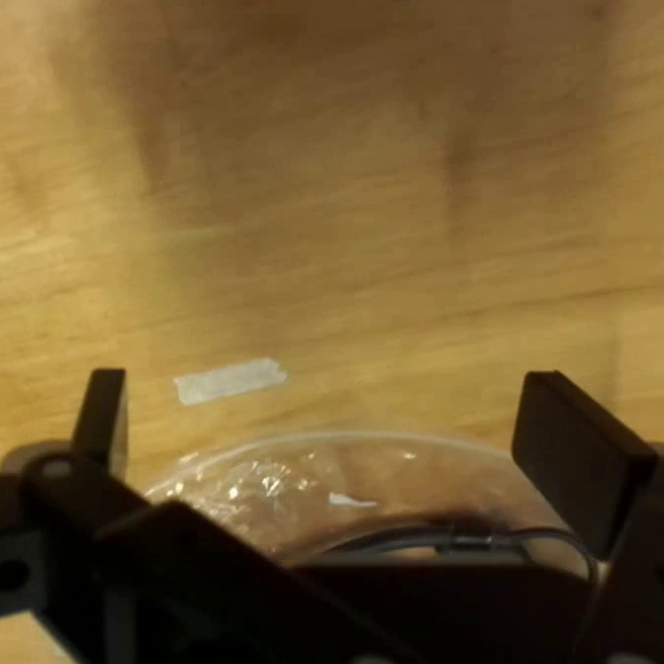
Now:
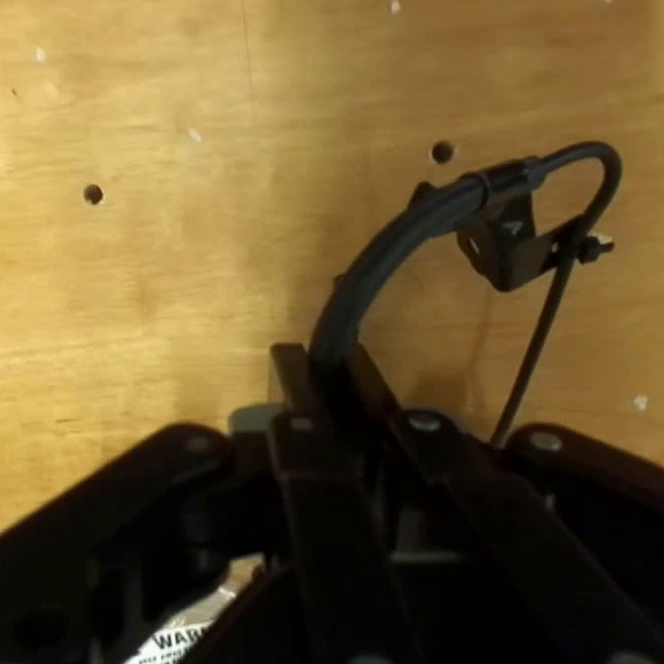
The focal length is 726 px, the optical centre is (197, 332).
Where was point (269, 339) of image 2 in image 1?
[213, 214]
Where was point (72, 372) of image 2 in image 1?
out of view
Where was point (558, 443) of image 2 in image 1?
on the gripper
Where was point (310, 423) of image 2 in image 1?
on the gripper
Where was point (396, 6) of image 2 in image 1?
out of view
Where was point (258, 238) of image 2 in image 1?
[170, 71]
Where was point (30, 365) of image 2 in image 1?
out of view
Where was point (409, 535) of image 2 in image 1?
on the gripper
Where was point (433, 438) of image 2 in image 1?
on the gripper
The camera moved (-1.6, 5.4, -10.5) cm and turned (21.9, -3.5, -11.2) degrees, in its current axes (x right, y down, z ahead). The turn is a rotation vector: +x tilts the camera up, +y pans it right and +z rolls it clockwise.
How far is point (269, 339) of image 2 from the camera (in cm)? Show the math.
In image 1: (213, 214)
Lens distortion: small
Corrected for the turn = (213, 214) rotated by (-21.9, 3.5, 11.2) degrees = (254, 504)
Disparity in y = 504 - 339 = 165 px
Pixels from centre = 504 - 332 = 172 px
Depth = (focal length · move down - pixels from centre · move ahead) / disparity = (726 · 5.4 - 172 · (-10.5)) / 165 = (3920.4 - (-1806)) / 165 = 5726.4 / 165 = 34.7 cm
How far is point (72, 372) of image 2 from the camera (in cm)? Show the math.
In image 1: out of view, so can't triangulate
Depth by eye ≈ 36.9 cm
